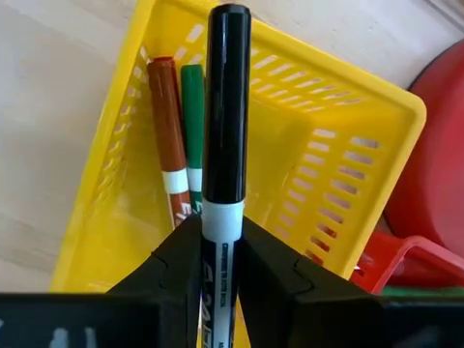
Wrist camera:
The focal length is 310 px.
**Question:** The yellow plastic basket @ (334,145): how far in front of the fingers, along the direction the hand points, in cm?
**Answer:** Around 5.1 cm forward.

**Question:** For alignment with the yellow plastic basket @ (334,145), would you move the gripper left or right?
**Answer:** Right, no doubt.

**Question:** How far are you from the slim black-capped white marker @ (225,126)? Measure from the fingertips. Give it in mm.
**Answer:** I estimate 50 mm.

